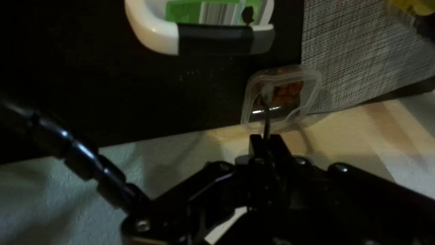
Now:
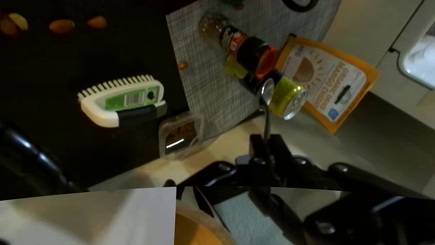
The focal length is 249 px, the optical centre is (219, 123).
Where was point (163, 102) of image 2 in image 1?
[271, 27]
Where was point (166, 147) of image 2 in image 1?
[252, 113]
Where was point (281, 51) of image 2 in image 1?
out of view
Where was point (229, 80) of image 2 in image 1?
[384, 24]
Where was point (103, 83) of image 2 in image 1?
out of view
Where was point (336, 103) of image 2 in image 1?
out of view
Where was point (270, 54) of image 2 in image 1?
out of view
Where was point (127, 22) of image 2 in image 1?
out of view
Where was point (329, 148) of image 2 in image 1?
out of view
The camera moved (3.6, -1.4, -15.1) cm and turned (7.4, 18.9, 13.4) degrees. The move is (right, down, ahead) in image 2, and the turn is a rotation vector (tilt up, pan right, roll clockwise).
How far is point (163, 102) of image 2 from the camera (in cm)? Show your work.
In image 1: (271, 27)
Lens distortion: small
Without the rotation = (271, 27) rotated by (-7.4, -18.9, -13.4) degrees = (169, 63)
Parallax in y = 63 - 102 = -39 px
Pixels from centre = 63 - 123 = -60 px
Depth = (focal length × move down - pixels from centre × move ahead) / parallax = (249 × (-1.4) - (-60) × (-15.1)) / (-39) = (-348.6 - 906) / (-39) = -1254.6 / (-39) = 32.2 cm
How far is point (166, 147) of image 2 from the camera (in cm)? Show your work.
In image 1: (252, 113)
Lens distortion: small
Without the rotation = (252, 113) rotated by (-7.4, -18.9, -13.4) degrees = (170, 148)
Parallax in x = 170 - 166 = 4 px, too small to triangulate
Depth by eye ≈ 45.6 cm
